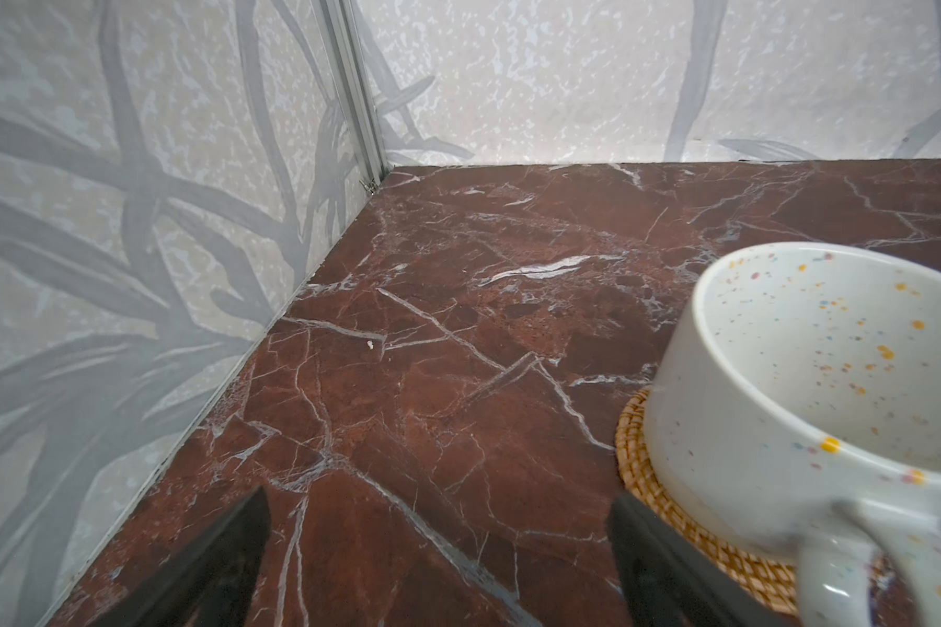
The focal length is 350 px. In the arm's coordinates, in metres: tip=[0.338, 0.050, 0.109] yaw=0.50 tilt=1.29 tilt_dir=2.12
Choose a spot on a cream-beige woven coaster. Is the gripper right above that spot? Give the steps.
Cream-beige woven coaster: pixel (765, 578)
Going straight down, the gripper lands at: (468, 600)
Gap right in the picture ≈ 0.125 m
Gap up in the picture ≈ 0.002 m
Picture right, in the arm's axes = (cos(yaw), sin(yaw)) = (cos(0.50), sin(0.50)) = (0.878, 0.479)
Picture up, in the arm's axes = (-sin(yaw), cos(yaw)) = (-0.479, 0.878)
Move = gap right × picture right + gap up × picture up = 0.125 × (0.878, 0.479) + 0.002 × (-0.479, 0.878) = (0.109, 0.062) m
Goal = tip + move = (0.338, 0.050) + (0.109, 0.062) = (0.447, 0.112) m
Length of the move = √(0.109² + 0.062²) = 0.125 m
Lined up (within 0.02 m)? 0.125 ≥ 0.02, so no
